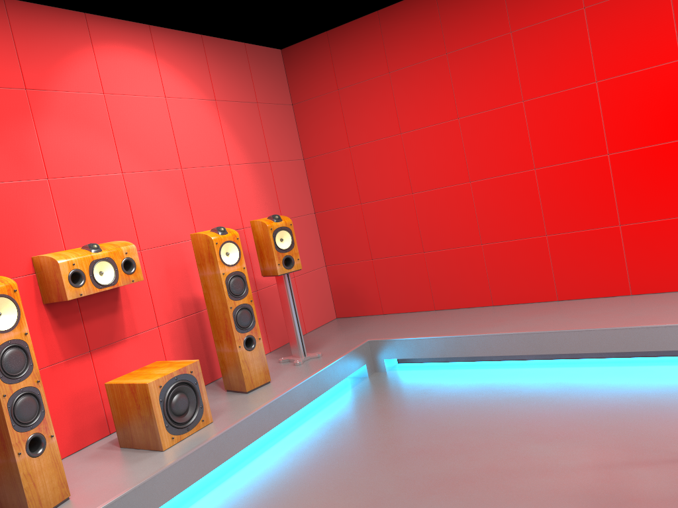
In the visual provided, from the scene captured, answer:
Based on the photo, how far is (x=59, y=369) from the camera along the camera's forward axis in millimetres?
3186

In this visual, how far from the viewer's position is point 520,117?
430cm

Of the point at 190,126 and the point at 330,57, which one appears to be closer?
the point at 190,126

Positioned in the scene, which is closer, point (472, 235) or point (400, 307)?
point (472, 235)

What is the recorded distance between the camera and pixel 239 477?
10.0ft

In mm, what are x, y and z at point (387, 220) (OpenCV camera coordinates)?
(411, -286, 5022)

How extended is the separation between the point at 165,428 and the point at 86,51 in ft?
7.55

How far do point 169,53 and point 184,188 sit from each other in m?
0.97

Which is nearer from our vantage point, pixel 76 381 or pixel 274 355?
pixel 76 381

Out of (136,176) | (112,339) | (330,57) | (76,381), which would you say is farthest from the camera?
(330,57)

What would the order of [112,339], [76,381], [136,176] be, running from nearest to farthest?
[76,381], [112,339], [136,176]

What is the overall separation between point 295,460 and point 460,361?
1601 millimetres

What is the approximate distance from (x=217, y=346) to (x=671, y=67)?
342cm

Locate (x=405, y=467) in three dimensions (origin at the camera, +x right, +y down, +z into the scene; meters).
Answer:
(0.32, 1.02, 2.79)

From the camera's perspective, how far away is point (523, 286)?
4510 millimetres

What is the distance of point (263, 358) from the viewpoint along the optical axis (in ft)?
12.3

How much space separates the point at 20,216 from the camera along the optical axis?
3.11 metres

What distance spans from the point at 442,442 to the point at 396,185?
2.48 m

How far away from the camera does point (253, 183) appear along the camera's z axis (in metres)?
4.73

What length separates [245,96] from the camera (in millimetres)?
4786

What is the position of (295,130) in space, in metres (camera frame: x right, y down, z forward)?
(-0.39, -1.12, 5.31)

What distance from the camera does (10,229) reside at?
10.0ft

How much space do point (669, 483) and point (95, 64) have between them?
370 centimetres
